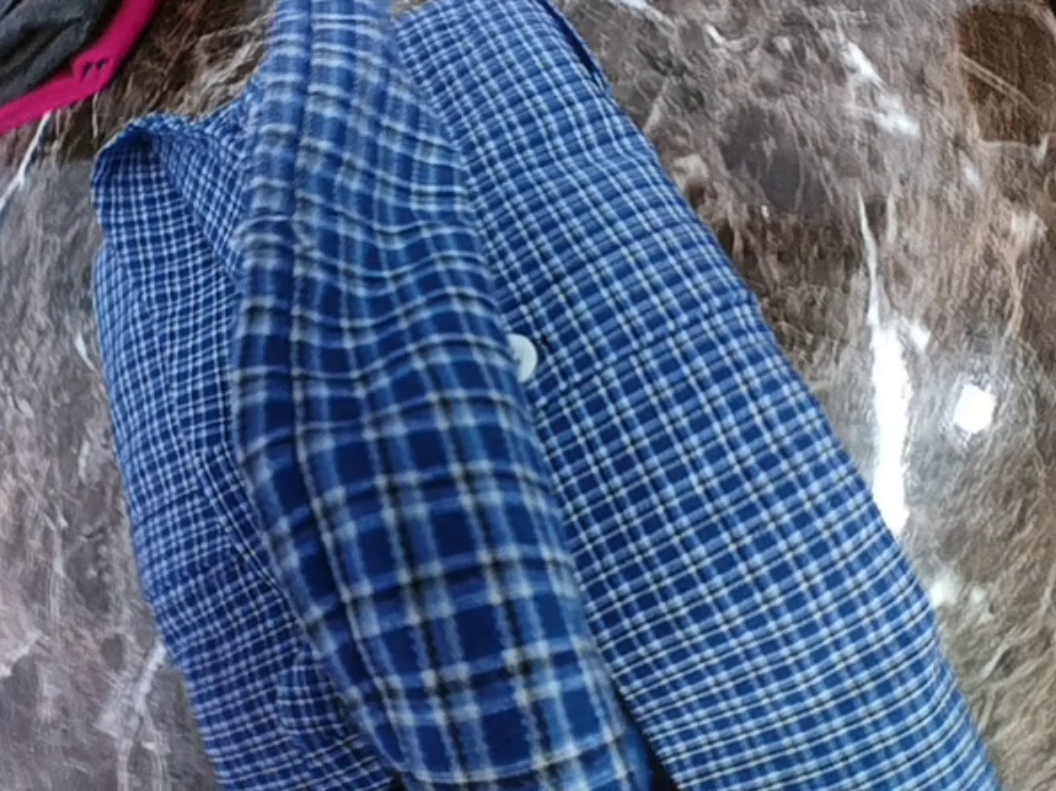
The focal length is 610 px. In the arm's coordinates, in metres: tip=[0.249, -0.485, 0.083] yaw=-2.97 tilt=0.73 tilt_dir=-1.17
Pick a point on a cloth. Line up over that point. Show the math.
Cloth: at (430, 570)
Going straight down, the gripper lands at: (576, 633)
Offset right in the image ~ -0.014 m
Offset up in the image ~ 0.022 m
Image right, in the arm's axes = (cos(yaw), sin(yaw)) = (cos(-2.97), sin(-2.97)) = (-0.985, -0.171)
Image up, in the arm's axes = (-sin(yaw), cos(yaw)) = (0.171, -0.985)
Move = offset right * image right + offset up * image up = -0.014 * (-0.985, -0.171) + 0.022 * (0.171, -0.985) = (0.018, -0.019) m
New position = tip + move = (0.249, -0.485) + (0.018, -0.019) = (0.267, -0.504) m
Distance to move = sqrt(0.018**2 + (-0.019)**2) = 0.026 m
Lined up to begin with (within 0.02 m)? 0.026 >= 0.02, so no
